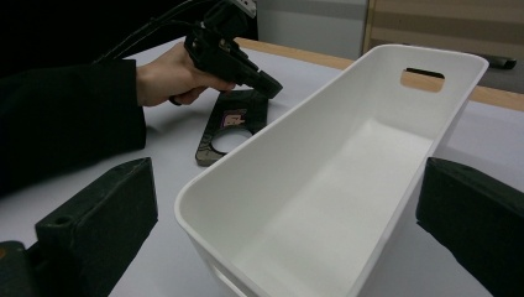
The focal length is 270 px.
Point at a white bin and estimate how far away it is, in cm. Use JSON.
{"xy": [288, 212], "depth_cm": 23.9}
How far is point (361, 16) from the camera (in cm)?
139.7
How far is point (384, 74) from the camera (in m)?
0.296
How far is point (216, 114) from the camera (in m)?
0.367
